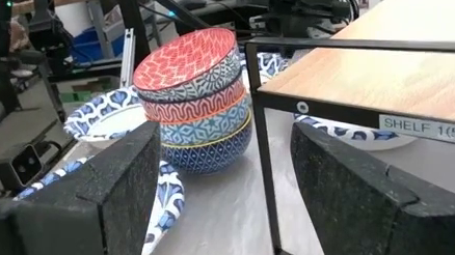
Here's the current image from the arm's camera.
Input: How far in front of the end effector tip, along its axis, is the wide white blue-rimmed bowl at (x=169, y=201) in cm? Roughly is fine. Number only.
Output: 17
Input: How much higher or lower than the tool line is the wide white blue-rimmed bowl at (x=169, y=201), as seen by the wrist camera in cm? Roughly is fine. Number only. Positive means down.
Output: +17
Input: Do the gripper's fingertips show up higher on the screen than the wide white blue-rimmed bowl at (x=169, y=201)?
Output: yes
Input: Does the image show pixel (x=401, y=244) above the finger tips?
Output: no
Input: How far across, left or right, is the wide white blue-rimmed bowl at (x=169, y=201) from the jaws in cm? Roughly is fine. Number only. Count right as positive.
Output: -4
